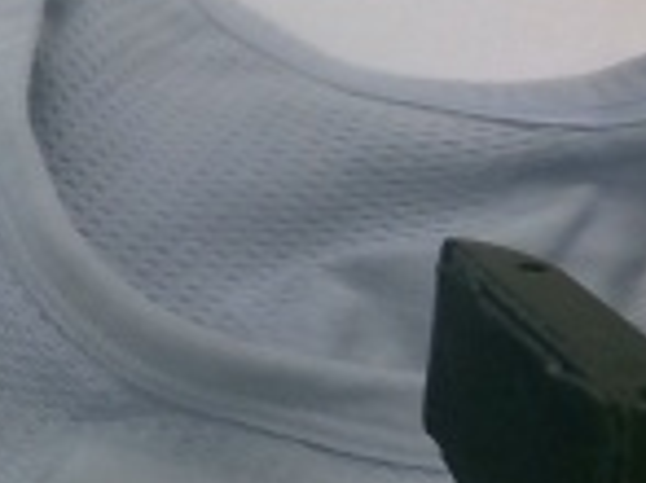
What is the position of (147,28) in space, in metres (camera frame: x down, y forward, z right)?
(-0.043, 0.191, -0.036)

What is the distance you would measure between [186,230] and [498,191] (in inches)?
2.42

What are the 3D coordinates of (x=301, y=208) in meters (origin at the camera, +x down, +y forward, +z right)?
(-0.006, 0.178, -0.005)

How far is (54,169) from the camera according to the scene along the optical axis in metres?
0.168

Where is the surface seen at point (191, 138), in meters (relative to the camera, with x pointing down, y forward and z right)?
(-0.020, 0.180, -0.025)

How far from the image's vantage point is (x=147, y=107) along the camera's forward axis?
0.182 meters

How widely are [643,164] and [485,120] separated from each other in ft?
0.102

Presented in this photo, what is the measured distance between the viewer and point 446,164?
187mm

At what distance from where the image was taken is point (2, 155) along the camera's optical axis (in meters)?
0.153

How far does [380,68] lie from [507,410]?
133 millimetres

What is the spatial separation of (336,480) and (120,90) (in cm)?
8.4

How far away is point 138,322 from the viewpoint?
0.476 feet

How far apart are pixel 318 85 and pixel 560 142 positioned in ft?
0.153

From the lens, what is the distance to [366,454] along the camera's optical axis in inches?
5.92

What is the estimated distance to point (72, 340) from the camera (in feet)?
0.474

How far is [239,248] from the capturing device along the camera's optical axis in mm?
174

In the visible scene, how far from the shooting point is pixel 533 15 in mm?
233

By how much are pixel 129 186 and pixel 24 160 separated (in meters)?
0.023
